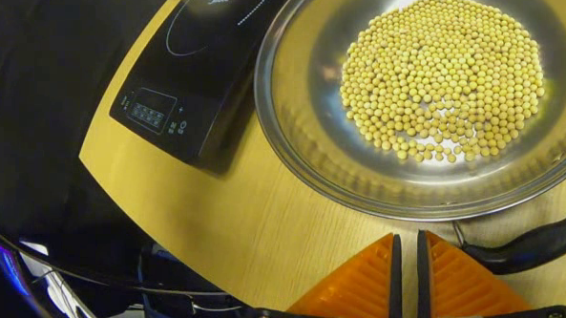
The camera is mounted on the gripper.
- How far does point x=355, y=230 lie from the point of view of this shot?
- It's roughly 234 millimeters from the lens.
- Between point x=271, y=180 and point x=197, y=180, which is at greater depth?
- Point x=197, y=180 is more distant.
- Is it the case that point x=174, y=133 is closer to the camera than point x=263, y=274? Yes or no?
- No
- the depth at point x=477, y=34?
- Its depth is about 198 millimeters.
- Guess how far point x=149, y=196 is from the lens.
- That's 404 millimeters.
